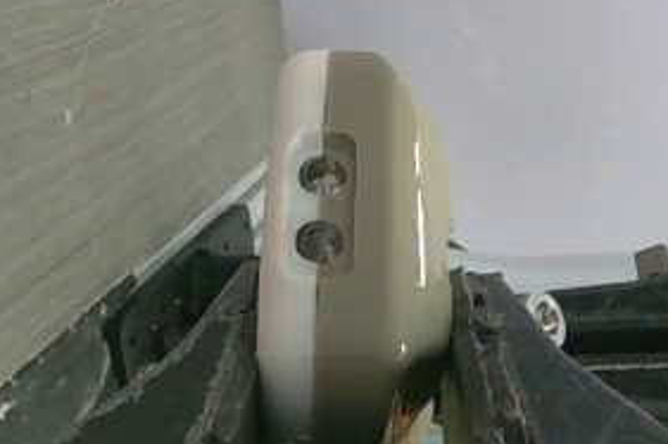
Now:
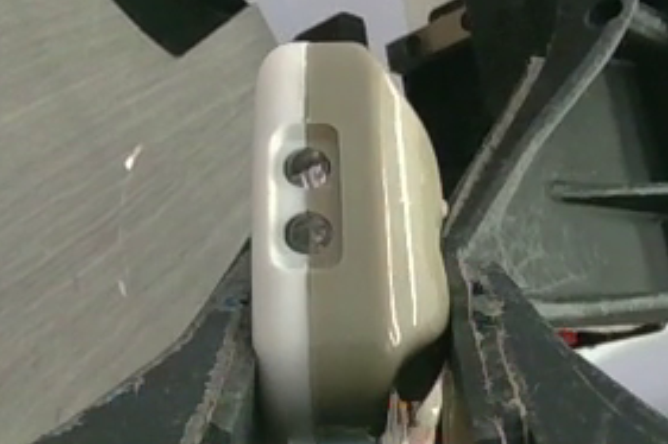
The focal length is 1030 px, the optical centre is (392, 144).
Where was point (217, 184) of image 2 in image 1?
[181, 41]
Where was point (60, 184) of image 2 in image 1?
out of view
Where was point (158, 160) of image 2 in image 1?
out of view
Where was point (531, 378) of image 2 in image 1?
on the gripper
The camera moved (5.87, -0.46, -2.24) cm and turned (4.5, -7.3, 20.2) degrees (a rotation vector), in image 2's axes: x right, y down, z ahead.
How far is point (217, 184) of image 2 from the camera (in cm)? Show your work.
Match in image 1: (181, 41)
Lens distortion: small
With the camera's turn undone = (181, 41) rotated by (-4.5, 7.3, -20.2) degrees = (305, 177)
Parallax in x = 305 - 217 = 88 px
Pixels from centre = 305 - 392 = -87 px
Depth = (focal length * move right - pixels from centre * move ahead) / parallax = (1030 * 5.87 - (-87) * (-2.24)) / 88 = (6046.1 - 194.88) / 88 = 5851.22 / 88 = 66.5 cm
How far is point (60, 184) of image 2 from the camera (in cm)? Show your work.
Match in image 1: out of view, so can't triangulate
Depth by eye ≈ 52.8 cm
